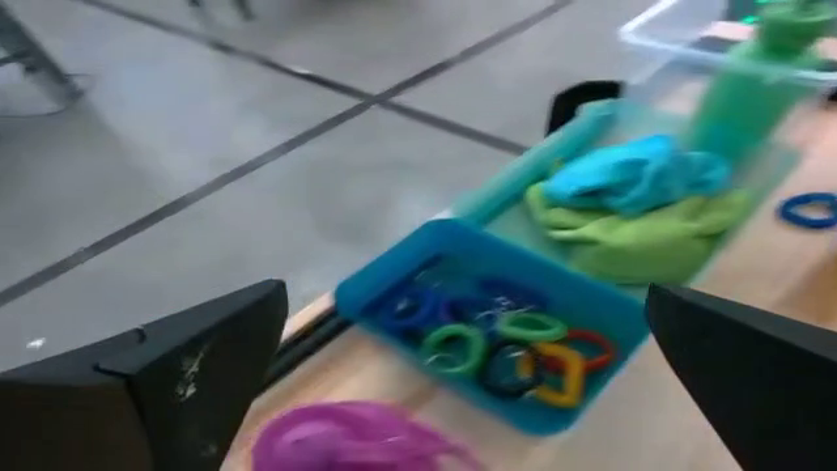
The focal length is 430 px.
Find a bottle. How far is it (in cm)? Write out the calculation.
Position in the image: (751, 97)
Edge pixels: (728, 51), (792, 103)
Size in the image = √((792 − 728)² + (103 − 51)²) = 82 px
Real size ≈ 7.3 cm
Depth = focal length × real size ÷ size in the image = 430 × 7.3 ÷ 82 = 38.3 cm
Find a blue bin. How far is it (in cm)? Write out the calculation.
Position in the image: (589, 302)
Edge pixels: (381, 256), (608, 380)
Size in the image = √((608 − 381)² + (380 − 256)²) = 259 px
Real size ≈ 21.6 cm
Depth = focal length × real size ÷ size in the image = 430 × 21.6 ÷ 259 = 35.9 cm
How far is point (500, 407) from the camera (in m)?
0.34
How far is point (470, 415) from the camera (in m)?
0.36
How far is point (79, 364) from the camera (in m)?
0.06
